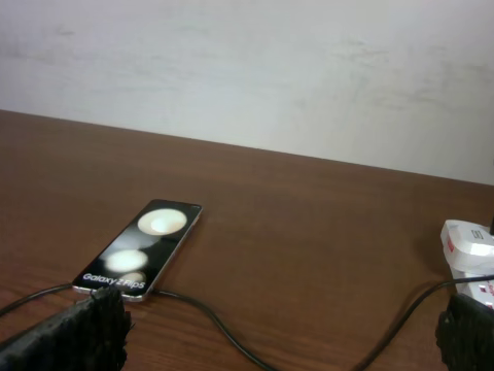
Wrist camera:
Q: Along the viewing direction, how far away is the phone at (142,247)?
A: About 35.4 cm
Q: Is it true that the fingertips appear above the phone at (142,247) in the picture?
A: No
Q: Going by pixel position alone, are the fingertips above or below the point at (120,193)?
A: Below
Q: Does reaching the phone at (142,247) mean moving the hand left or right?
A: Left
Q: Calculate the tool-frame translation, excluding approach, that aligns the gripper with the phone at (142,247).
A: Left 15.5 cm and down 13.7 cm
